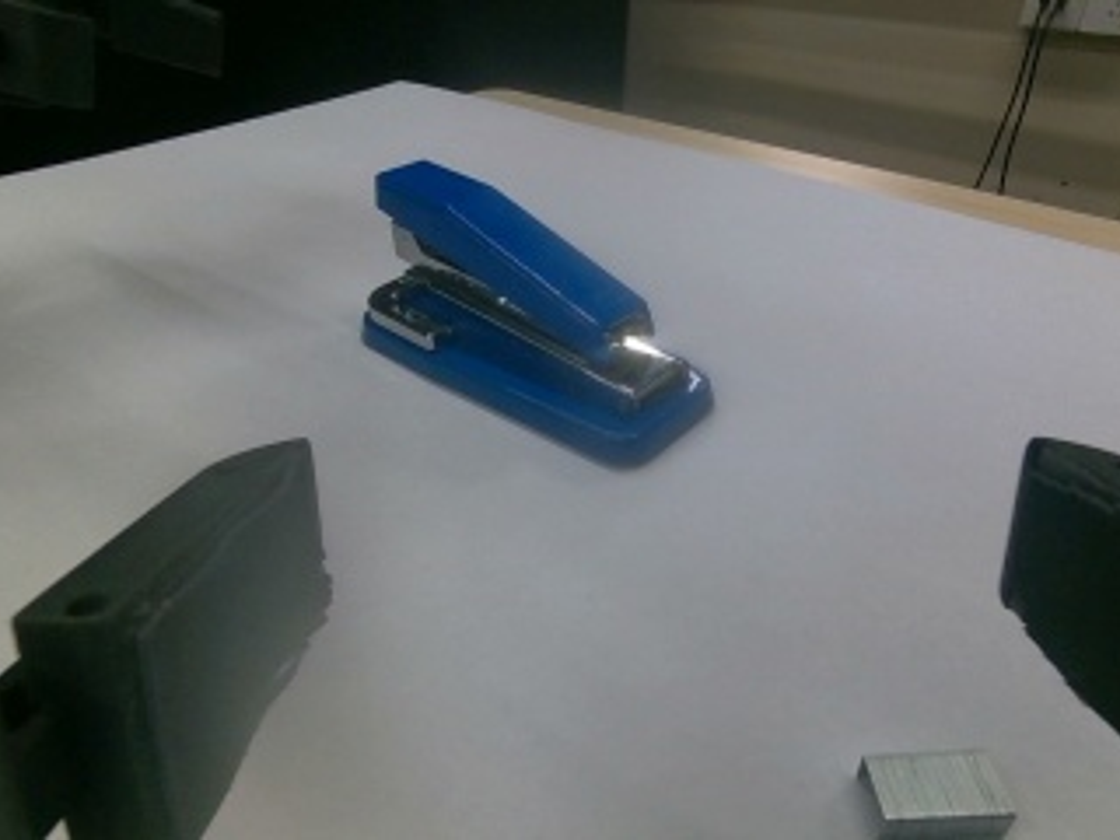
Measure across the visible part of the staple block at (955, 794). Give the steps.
Actual span ≈ 2.5 cm
Edges: (869, 794), (1006, 794)
Apparent span = 1006 − 869 = 137 px
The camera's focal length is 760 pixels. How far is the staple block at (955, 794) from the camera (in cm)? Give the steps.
Depth = focal length × actual span ÷ apparent span = 760 × 2.5 ÷ 137 = 13.9 cm
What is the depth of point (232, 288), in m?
0.33
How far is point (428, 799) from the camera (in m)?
0.15
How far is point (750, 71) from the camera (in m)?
1.53
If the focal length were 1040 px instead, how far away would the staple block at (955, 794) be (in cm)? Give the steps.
Depth = focal length × actual span ÷ apparent span = 1040 × 2.5 ÷ 137 = 19.0 cm
